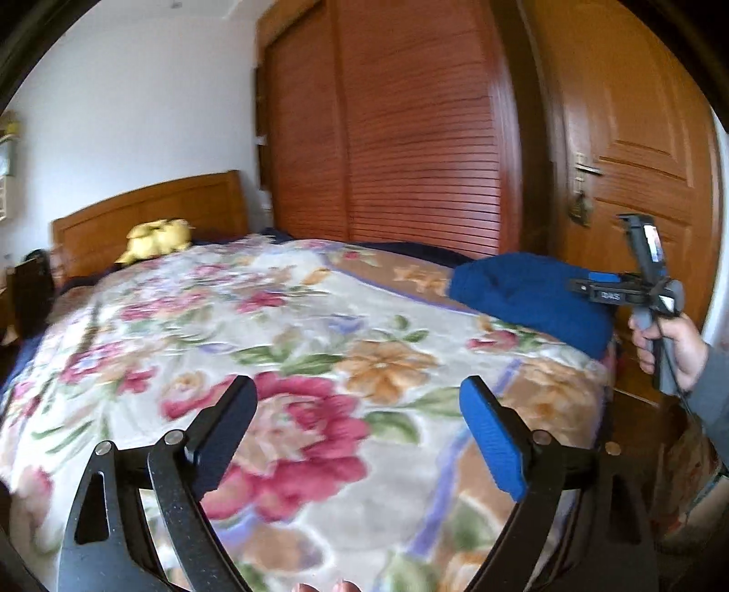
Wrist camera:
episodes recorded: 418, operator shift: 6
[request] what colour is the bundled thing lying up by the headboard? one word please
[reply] yellow
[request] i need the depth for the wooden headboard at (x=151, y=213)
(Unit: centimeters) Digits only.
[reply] 132.1
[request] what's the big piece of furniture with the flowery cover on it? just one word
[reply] bed
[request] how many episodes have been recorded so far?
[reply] 418 episodes
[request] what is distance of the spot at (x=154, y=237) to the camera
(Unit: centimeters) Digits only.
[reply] 119.7
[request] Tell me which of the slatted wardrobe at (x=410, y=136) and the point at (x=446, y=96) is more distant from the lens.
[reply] slatted wardrobe at (x=410, y=136)
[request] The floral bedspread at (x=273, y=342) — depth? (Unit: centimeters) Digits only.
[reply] 51.3
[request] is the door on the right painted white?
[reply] no, it's brown wood
